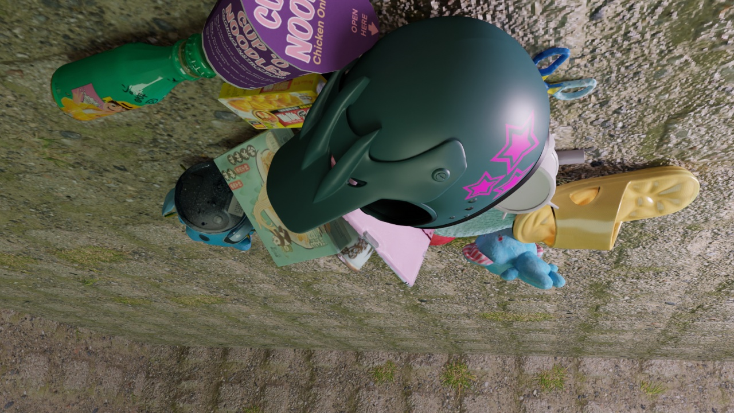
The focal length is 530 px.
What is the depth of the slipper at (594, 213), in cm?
75.4
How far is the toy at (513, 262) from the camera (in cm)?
96.3
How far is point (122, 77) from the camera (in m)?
0.546
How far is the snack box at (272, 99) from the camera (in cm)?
62.3
